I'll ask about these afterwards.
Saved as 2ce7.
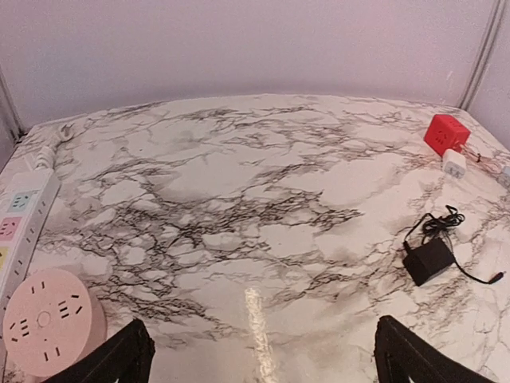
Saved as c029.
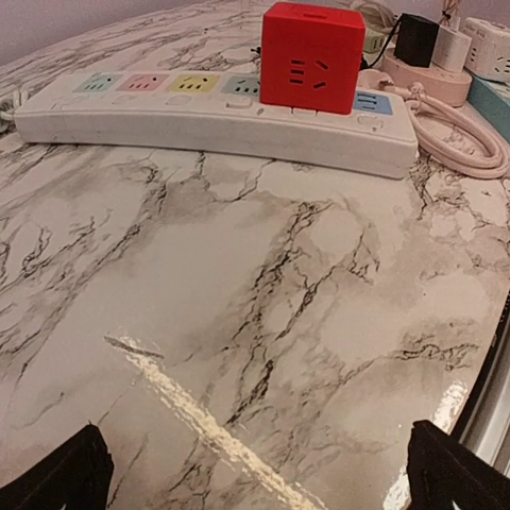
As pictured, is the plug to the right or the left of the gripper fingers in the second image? right
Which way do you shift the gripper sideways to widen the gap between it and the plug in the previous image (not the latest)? left
